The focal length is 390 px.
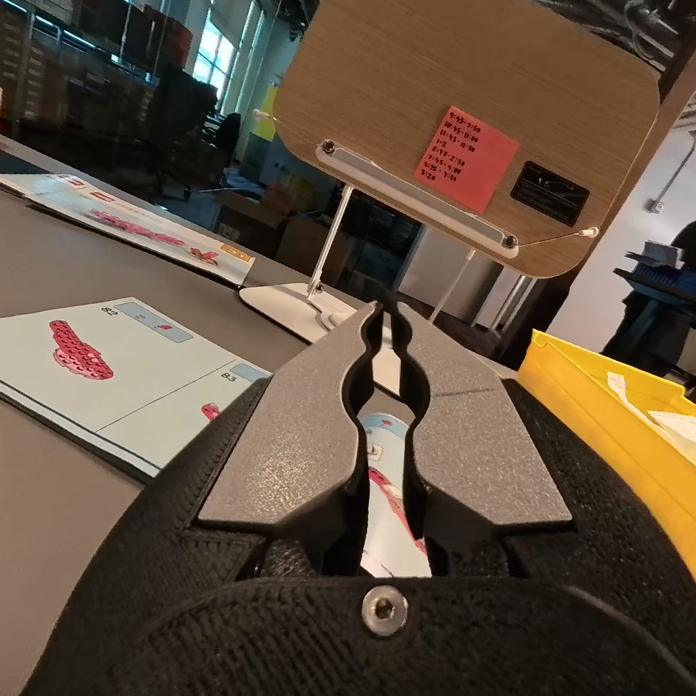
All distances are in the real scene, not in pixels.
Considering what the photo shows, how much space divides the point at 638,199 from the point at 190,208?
15.747ft

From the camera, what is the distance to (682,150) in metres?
3.907

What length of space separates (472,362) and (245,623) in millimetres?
73

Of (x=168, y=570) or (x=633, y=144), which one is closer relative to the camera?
(x=168, y=570)

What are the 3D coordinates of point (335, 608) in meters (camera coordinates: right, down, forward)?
(-0.001, 0.034, 0.051)

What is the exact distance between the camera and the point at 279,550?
6.2 cm

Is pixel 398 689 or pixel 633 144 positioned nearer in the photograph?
pixel 398 689

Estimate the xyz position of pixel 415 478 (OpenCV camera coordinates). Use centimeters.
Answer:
(1.3, 2.4, 7.1)

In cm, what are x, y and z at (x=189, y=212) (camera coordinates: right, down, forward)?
(-129.8, -115.2, 343.8)

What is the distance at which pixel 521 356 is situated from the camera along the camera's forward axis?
2815 millimetres

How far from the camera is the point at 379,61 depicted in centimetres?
36.9

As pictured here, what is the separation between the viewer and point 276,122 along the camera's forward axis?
1.254 feet

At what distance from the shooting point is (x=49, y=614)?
0.131 meters

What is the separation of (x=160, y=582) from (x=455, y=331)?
146.87 inches

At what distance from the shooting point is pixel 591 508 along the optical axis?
62 millimetres

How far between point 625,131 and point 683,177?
5410 mm

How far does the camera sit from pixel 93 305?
28.5 cm

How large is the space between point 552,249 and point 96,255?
1.361ft

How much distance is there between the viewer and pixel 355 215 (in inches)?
172.73

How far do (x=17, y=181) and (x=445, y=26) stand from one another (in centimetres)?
44.2
